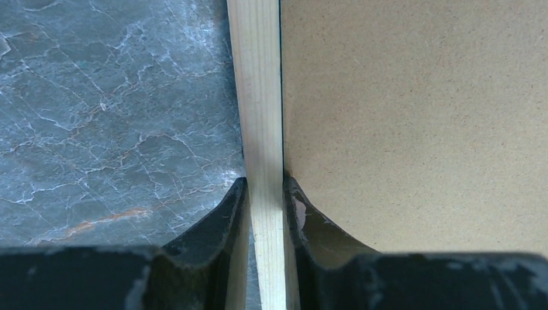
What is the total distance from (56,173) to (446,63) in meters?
0.178

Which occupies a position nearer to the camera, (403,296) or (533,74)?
(403,296)

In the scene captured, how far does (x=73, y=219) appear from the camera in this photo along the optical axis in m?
0.179

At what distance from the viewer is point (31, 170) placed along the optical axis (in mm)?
157

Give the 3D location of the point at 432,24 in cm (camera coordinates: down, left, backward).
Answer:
(-4.6, -5.6, -11.6)

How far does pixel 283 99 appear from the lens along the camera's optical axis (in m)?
0.131

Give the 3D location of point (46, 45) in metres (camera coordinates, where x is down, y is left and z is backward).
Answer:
(-0.040, 0.083, -0.119)

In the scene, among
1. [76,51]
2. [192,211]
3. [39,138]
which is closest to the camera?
[76,51]

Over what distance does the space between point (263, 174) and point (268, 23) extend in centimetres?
6.4

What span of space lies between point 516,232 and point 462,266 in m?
0.186

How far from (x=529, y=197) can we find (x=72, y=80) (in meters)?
0.215

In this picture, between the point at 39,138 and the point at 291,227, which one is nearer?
the point at 291,227

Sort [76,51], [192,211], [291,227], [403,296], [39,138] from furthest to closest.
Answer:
[192,211]
[39,138]
[76,51]
[291,227]
[403,296]

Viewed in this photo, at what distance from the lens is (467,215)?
17.3 centimetres

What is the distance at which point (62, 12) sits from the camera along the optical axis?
0.366 feet

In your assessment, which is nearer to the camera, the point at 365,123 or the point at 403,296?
the point at 403,296

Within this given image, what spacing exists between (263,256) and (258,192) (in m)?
0.044

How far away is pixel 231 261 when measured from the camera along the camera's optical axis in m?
0.069

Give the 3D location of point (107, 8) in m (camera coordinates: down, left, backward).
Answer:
(-0.050, 0.057, -0.111)

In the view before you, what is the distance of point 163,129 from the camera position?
0.469 feet

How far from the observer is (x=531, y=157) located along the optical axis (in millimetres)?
152

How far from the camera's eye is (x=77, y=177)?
160mm

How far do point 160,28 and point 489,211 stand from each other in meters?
0.176
